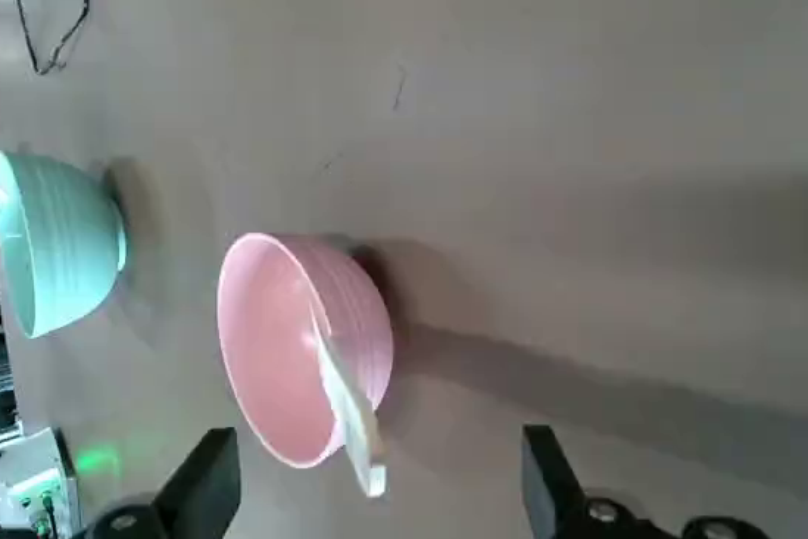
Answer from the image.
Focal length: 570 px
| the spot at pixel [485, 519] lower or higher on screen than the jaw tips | Lower |
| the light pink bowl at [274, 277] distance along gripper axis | 17.0 centimetres |
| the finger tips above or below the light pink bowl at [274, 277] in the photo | Below |
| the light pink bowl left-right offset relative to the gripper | Left: 7.2 centimetres |
